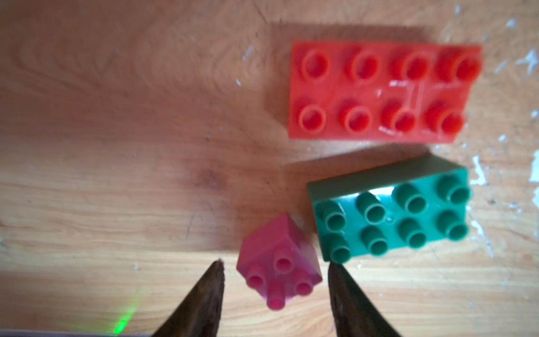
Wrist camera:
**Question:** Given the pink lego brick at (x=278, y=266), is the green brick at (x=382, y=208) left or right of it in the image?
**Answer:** right

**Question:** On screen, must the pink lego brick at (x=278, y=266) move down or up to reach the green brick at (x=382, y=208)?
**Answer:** up

